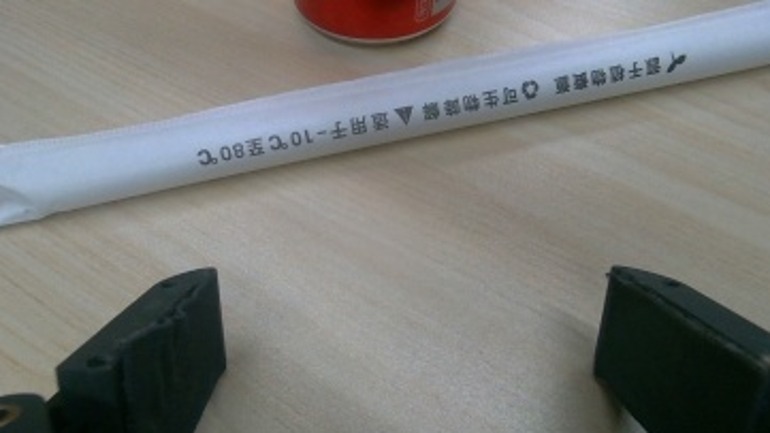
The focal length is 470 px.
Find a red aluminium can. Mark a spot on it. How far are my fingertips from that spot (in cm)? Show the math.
Where the fingertips would meet: pixel (402, 282), depth ≈ 11.2 cm
Red aluminium can: pixel (393, 24), depth ≈ 14.5 cm
Forward = object depth - fingertip depth = 14.5 - 11.2 = 3.3 cm
Right of the fingertips ≈ 0.0 cm
Down from the fingertips ≈ -7.9 cm
Straight-line distance = √(forward² + right² + down²) = √(3.3² + 0.0² + (-7.9)²) = 8.6 cm
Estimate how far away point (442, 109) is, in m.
0.13
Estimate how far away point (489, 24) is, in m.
0.16
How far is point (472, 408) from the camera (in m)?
0.10
